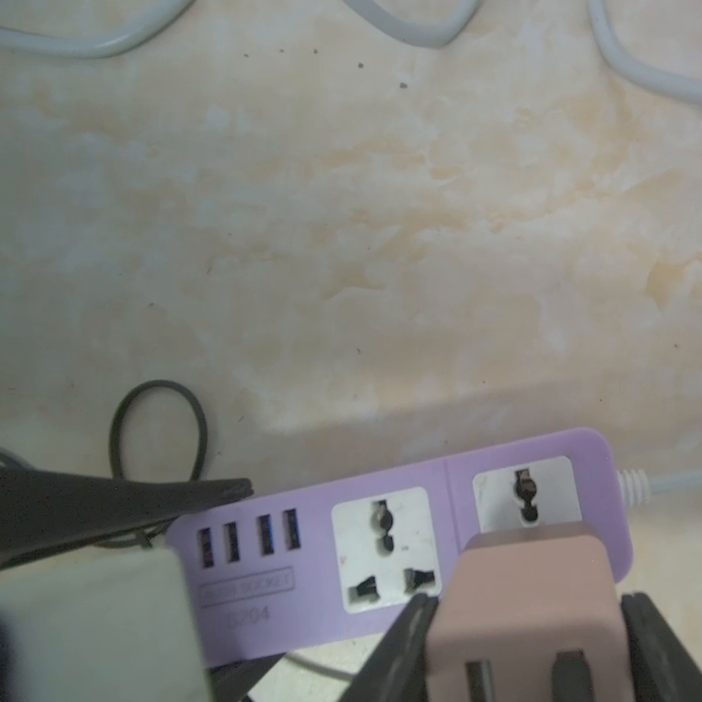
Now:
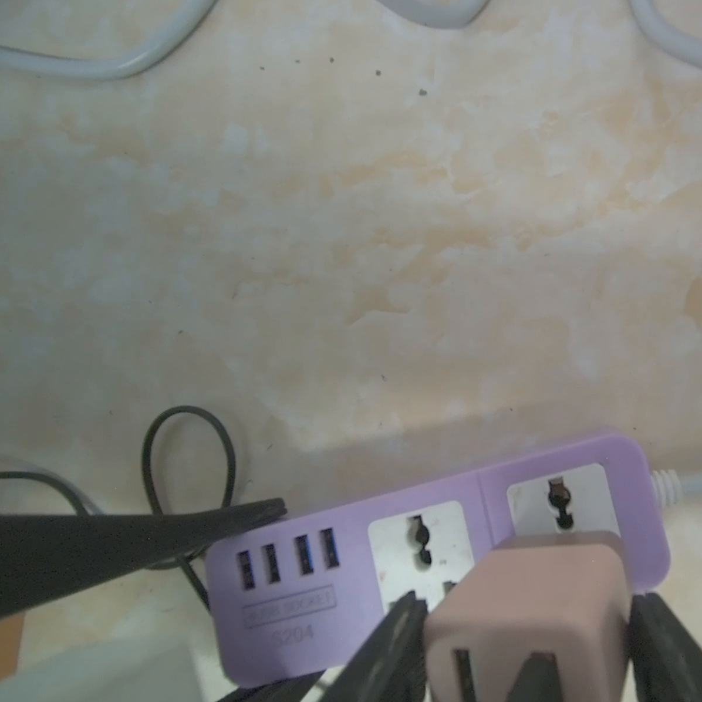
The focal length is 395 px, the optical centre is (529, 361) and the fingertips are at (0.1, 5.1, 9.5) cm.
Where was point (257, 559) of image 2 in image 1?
[218, 537]
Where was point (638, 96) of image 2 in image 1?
[603, 98]
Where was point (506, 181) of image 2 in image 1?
[482, 169]
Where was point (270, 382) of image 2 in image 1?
[243, 355]
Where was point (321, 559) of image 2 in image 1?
[282, 540]
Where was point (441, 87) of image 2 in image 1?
[421, 81]
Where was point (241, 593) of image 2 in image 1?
[199, 571]
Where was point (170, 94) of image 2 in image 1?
[151, 74]
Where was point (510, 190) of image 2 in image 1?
[485, 178]
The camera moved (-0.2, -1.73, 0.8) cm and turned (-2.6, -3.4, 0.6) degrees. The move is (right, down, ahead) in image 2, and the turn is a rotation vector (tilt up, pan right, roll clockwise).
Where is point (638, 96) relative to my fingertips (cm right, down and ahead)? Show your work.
In image 1: (603, 98)
Lens distortion: small
With the camera's turn undone = (603, 98) rotated by (2.6, 3.4, -0.6) degrees = (627, 67)
Disparity in y = 67 - 96 = -29 px
Pixels from centre = 67 - 361 = -294 px
Depth = (focal length * move down - pixels from centre * move ahead) / disparity = (395 * (-1.73) - (-294) * 0.8) / (-29) = (-683.35 - (-235.2)) / (-29) = -448.15 / (-29) = 15.5 cm
Right of the camera ~ 4.3 cm
Down from the camera ~ -9.7 cm
Offset = (right, down, depth) - fingertips = (4.3, -9.7, 15.5) - (0.1, 5.1, 9.5) = (4.2, -14.8, 6.0) cm
Would closing now pinch that exact spot? no
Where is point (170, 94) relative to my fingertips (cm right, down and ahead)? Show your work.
In image 1: (151, 74)
Lens distortion: small, but non-square pixels can throw off triangulation
Depth by eye ~ 18.1 cm
Right of the camera ~ -16.5 cm
Down from the camera ~ -11.4 cm
Offset = (right, down, depth) - fingertips = (-16.5, -11.4, 18.1) - (0.1, 5.1, 9.5) = (-16.6, -16.5, 8.6) cm
Would closing now pinch that exact spot? no
